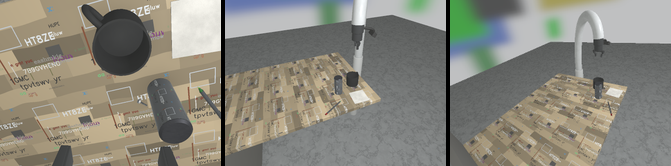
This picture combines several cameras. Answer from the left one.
> Need the closer of the spot at pixel (13,82) and the tile located at (201,24) to the camera.
The tile located at (201,24)
> Need the closer of the spot at pixel (55,22) and the can located at (168,112) to the camera.
The can located at (168,112)
> Need the closer of the pen located at (213,107) and the mug located at (119,41) to the camera.
The mug
> Need the closer of the spot at pixel (187,34) and the bolt located at (140,101) to the camera.
The spot at pixel (187,34)
> Need the closer of the spot at pixel (185,98) and the spot at pixel (139,11) to the camera.
The spot at pixel (139,11)
> Given 20 cm, is the spot at pixel (149,29) nearer the camera than that?
No
